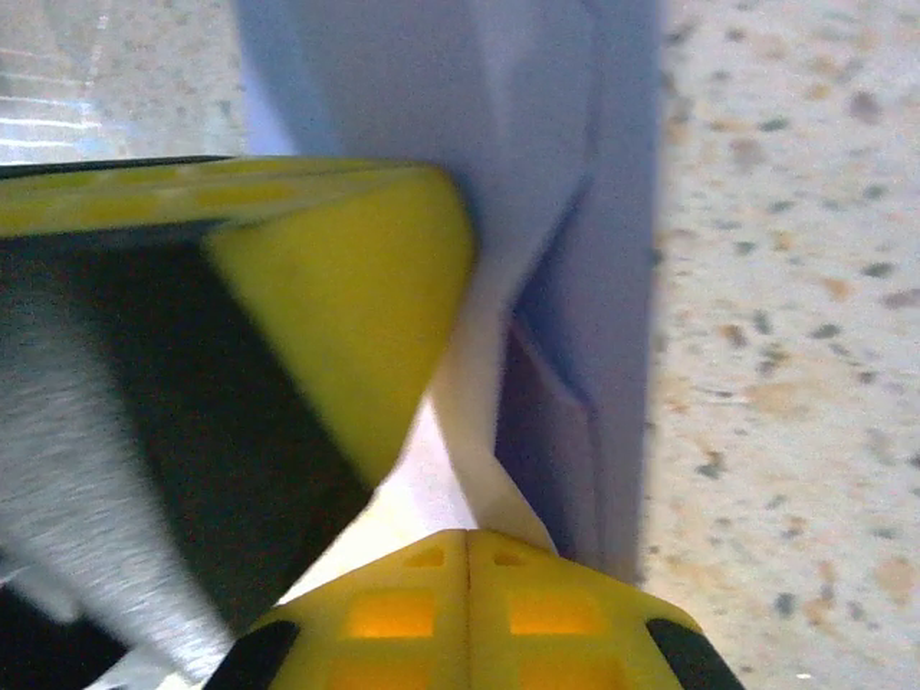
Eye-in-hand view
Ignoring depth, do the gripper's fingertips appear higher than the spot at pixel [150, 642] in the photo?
yes
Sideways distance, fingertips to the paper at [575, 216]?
right: 1.3 cm
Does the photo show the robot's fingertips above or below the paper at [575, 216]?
below
